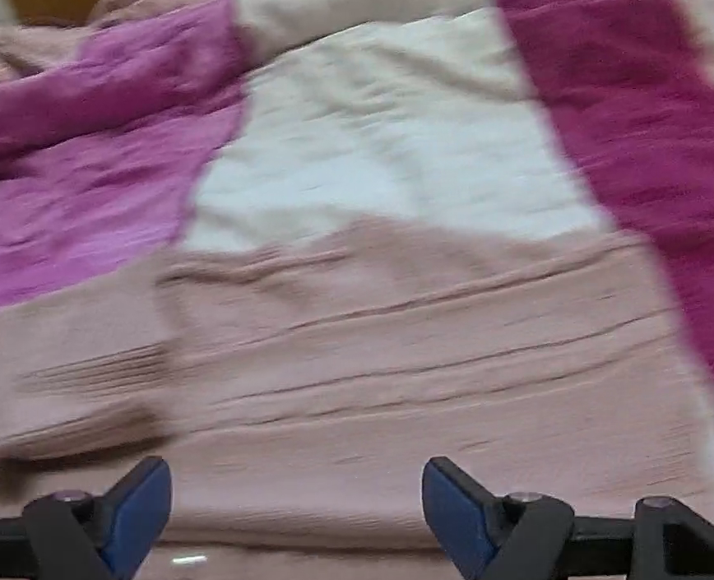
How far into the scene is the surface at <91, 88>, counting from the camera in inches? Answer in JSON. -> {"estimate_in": 23.8}
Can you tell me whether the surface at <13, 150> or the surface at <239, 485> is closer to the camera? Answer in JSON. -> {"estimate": "surface at <239, 485>"}
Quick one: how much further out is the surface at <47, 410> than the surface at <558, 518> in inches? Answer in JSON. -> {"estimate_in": 7.2}
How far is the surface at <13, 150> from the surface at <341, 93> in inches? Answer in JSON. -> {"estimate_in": 15.6}
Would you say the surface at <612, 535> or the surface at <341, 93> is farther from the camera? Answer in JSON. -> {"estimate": "surface at <341, 93>"}
